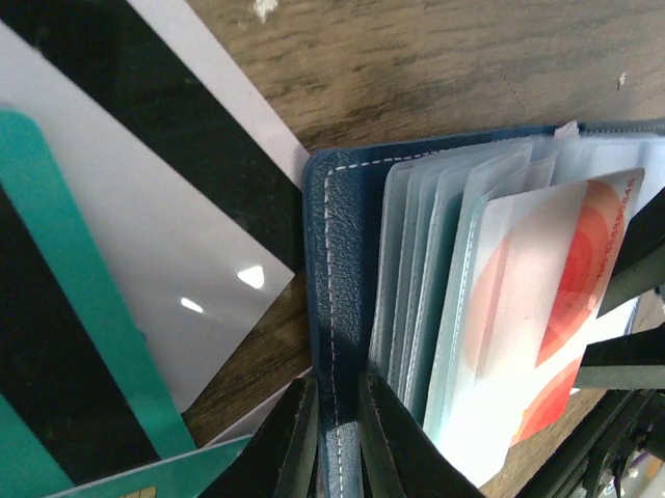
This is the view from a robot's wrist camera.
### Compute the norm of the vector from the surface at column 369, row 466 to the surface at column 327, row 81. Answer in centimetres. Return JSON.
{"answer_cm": 7.6}

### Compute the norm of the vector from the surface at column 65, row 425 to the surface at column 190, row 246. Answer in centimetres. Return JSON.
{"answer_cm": 3.4}

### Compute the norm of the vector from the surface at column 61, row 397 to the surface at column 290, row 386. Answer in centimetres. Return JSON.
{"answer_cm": 4.0}

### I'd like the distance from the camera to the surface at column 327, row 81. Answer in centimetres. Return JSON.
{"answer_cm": 7.4}

